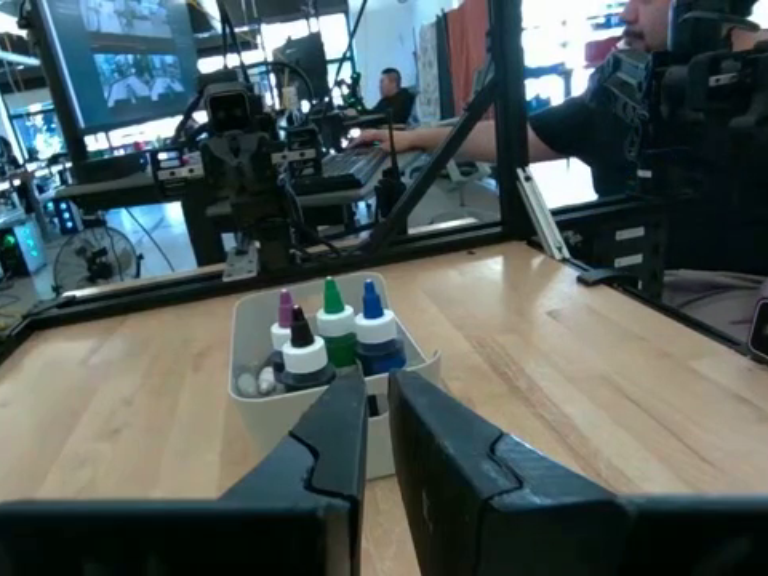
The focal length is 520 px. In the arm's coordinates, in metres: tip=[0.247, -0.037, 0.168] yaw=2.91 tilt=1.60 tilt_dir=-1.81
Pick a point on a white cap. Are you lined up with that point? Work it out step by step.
White cap: pixel (376, 330)
Spot straight below the gripper: below the picture
Error right in the picture ≈ 0.012 m
Error up in the picture ≈ 0.211 m
Picture right, in the arm's axes = (cos(yaw), sin(yaw)) = (cos(2.91), sin(2.91)) = (-0.973, 0.230)
Picture up, in the arm's axes = (-sin(yaw), cos(yaw)) = (-0.230, -0.973)
Move = error right × picture right + error up × picture up = 0.012 × (-0.973, 0.230) + 0.211 × (-0.230, -0.973) = (-0.060, -0.203) m
Target = tip + move = (0.247, -0.037) + (-0.060, -0.203) = (0.187, -0.240) m
Length of the move = √((-0.060)² + (-0.203)²) = 0.212 m
Lined up (within 0.02 m)? 0.212 ≥ 0.02, so no
